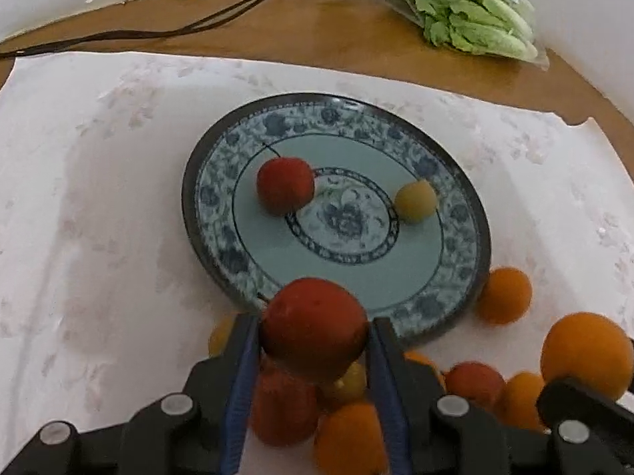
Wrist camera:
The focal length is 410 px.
**Question:** Imagine a barrier running down the left edge of the frame. Which would be nearer to it sideways, the red apple or the small yellow-green fruit at <415, 201>?
A: the small yellow-green fruit
B: the red apple
**Answer:** B

**Question:** Would a gripper moving from the red apple to the small yellow-green fruit at <415, 201> need to go rightward in the frame?
A: yes
B: no
**Answer:** A

**Question:** If pixels are streamed from the bottom row upward, does the small yellow-green fruit at <415, 201> arrive before the red apple?
A: yes
B: no
**Answer:** B

**Question:** Would the lens need a shorter focus distance for the red apple than for the small yellow-green fruit at <415, 201>?
A: no
B: yes
**Answer:** B

**Question:** If the photo were rotated 90 degrees clockwise, which would be further left: the small yellow-green fruit at <415, 201> or the red apple?
A: the small yellow-green fruit
B: the red apple
**Answer:** B

